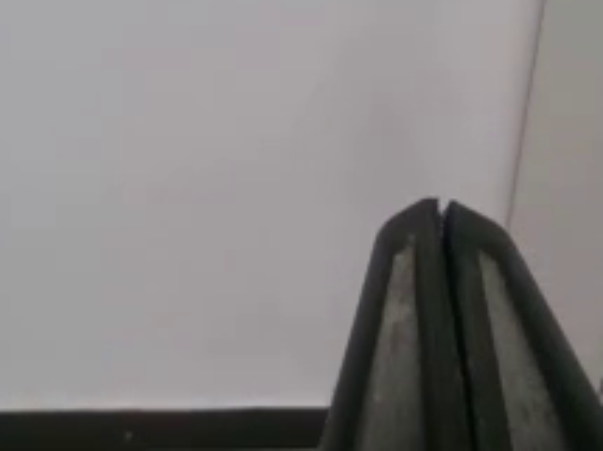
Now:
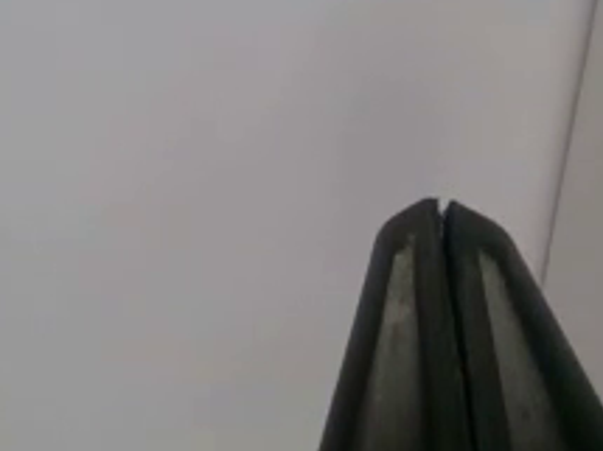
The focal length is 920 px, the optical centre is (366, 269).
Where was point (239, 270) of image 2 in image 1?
[245, 147]
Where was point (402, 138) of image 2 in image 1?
[392, 20]
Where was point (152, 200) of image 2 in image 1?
[169, 76]
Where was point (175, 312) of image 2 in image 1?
[186, 189]
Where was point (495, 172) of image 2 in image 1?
[474, 54]
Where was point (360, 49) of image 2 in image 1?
out of view
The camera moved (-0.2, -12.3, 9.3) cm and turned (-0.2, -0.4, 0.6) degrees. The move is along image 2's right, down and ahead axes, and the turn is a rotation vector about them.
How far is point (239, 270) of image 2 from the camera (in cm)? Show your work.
Match in image 1: (245, 147)
Lens distortion: small
Without the rotation = (245, 147) rotated by (0.2, 0.4, -0.6) degrees = (250, 145)
Disparity in y = 145 - 270 = -125 px
Pixels from centre = 145 - 269 = -124 px
Depth = (focal length * move down - pixels from centre * move ahead) / disparity = (920 * (-12.3) - (-124) * 9.3) / (-125) = (-11316 - (-1153.2)) / (-125) = -10162.8 / (-125) = 81.3 cm
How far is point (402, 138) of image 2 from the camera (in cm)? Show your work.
Match in image 1: (392, 20)
Lens distortion: small
Without the rotation = (392, 20) rotated by (0.2, 0.4, -0.6) degrees = (396, 16)
Disparity in y = 16 - 138 = -122 px
Pixels from centre = 16 - 269 = -253 px
Depth = (focal length * move down - pixels from centre * move ahead) / disparity = (920 * (-12.3) - (-253) * 9.3) / (-122) = (-11316 - (-2352.9)) / (-122) = -8963.1 / (-122) = 73.5 cm
